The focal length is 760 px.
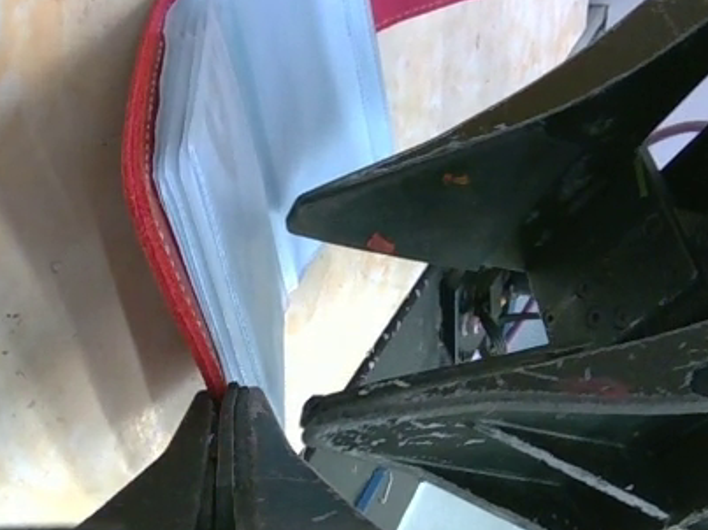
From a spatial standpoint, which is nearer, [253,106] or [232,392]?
[232,392]

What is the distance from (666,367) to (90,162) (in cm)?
11.8

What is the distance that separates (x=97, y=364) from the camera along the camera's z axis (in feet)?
0.540

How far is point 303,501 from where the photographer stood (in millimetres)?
91

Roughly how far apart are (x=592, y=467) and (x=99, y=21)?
139mm

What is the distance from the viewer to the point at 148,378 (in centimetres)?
18.4

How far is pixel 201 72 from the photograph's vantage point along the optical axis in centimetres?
15.0

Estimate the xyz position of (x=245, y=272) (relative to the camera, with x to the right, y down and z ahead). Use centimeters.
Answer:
(-2.4, 0.2, 16.3)

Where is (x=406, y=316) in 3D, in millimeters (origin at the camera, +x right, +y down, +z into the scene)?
(23, 24, 358)

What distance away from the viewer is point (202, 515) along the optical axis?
0.085m

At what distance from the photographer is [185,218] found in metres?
0.134

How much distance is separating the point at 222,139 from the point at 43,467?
0.081 meters

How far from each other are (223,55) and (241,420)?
8.6 cm

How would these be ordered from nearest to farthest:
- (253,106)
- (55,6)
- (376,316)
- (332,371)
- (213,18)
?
(55,6), (213,18), (253,106), (332,371), (376,316)

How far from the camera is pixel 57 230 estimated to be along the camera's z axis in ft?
0.480

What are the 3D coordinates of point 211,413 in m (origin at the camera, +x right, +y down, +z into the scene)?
(-0.025, 0.026, 0.130)

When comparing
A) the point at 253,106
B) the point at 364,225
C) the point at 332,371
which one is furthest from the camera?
the point at 332,371

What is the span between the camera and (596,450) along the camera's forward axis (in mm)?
171

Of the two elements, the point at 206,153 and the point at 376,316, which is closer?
the point at 206,153

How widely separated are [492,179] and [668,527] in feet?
0.296

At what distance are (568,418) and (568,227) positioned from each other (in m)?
0.070

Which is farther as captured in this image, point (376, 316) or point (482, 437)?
point (376, 316)

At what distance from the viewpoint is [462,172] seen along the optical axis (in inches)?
7.85
